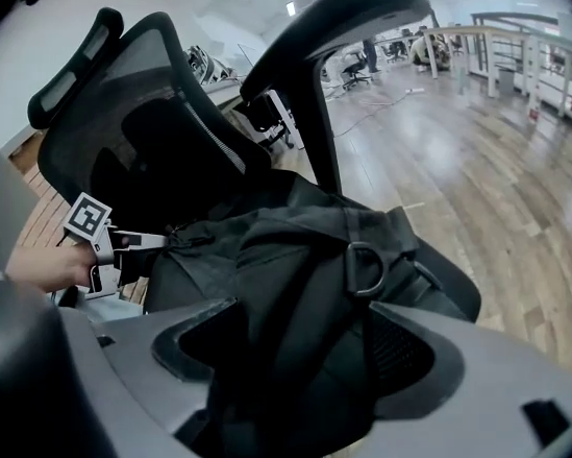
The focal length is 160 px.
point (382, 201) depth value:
0.69 m
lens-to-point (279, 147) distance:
1.78 m
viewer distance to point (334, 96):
2.24 m
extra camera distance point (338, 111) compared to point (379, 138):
0.73 m
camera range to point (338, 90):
2.16 m
